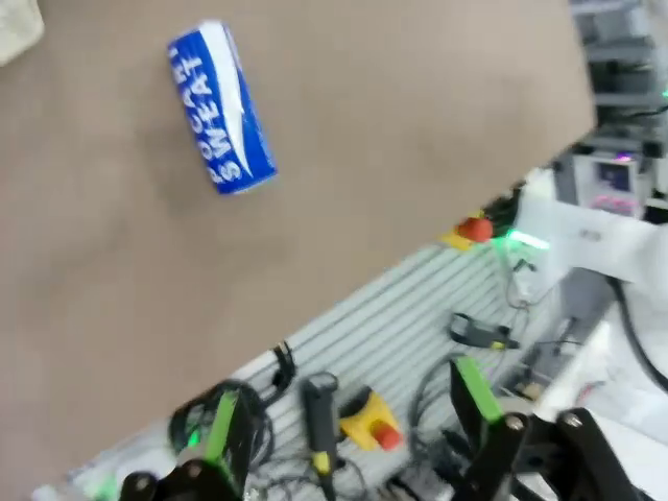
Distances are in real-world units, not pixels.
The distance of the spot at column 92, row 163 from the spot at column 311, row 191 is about 19.5 cm.
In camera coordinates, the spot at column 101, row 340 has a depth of 27.5 cm.
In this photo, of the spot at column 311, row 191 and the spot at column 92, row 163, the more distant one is the spot at column 311, row 191.
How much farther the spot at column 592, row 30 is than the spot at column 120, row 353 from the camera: 166.4 cm.
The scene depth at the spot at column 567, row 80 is 56.3 cm.
